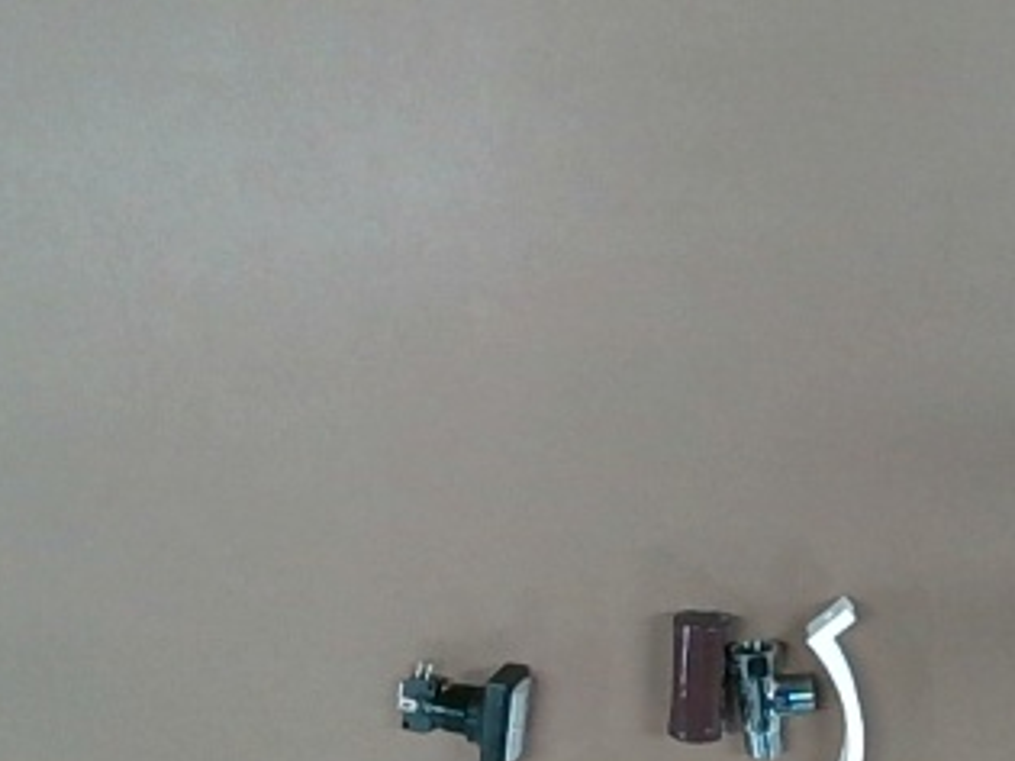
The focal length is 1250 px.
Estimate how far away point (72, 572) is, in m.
0.649
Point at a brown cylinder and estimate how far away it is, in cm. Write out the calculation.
Pixel: (694, 630)
Edges: (696, 743), (704, 611)
Size in pixels = √((704 - 696)² + (743 - 611)²) = 132 px
Real size ≈ 6.6 cm
Distance = focal length × real size / size in pixels = 1250 × 6.6 / 132 = 62.5 cm
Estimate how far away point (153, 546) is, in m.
0.644
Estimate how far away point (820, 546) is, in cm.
62.7
